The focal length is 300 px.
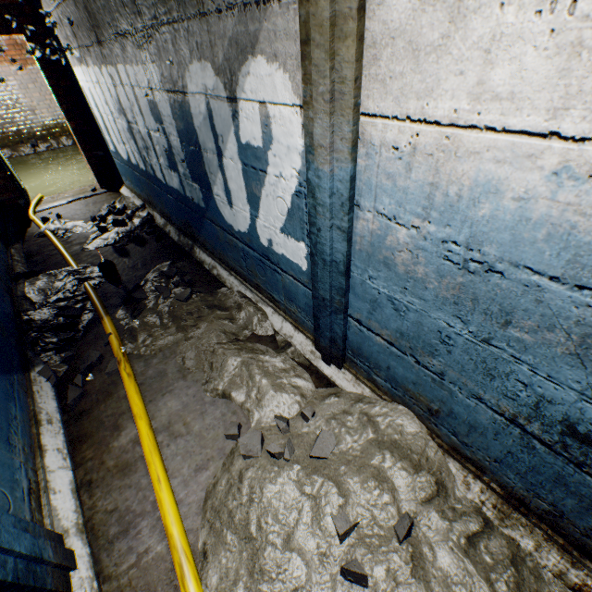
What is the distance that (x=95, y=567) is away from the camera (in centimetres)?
138

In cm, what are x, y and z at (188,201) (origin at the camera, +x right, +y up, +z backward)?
(-105, 93, -289)

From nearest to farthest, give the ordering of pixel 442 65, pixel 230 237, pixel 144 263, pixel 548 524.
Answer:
1. pixel 442 65
2. pixel 548 524
3. pixel 230 237
4. pixel 144 263

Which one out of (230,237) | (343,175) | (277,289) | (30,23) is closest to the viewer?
(343,175)

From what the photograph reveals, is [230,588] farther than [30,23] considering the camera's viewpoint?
No

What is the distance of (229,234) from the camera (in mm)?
2469

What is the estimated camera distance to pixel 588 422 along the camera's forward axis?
923mm

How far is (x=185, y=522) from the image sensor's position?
1.51m

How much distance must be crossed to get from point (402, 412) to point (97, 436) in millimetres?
1889

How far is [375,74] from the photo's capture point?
93 cm

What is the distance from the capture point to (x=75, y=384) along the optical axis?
2195 millimetres

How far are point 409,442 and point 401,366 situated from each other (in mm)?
417

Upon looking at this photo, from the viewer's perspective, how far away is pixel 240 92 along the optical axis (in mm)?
1486

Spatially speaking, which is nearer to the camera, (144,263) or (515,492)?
(515,492)

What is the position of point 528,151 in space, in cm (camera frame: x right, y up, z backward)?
(57, 36, -73)

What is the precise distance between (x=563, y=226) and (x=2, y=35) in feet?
20.8

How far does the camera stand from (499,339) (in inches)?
40.3

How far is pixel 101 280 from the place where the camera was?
10.4 feet

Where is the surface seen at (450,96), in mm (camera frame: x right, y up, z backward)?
(418, 541, -803)

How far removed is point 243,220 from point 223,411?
4.34 feet

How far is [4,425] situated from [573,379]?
247cm

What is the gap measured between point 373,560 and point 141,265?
10.9 feet

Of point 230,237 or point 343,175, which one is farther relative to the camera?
point 230,237
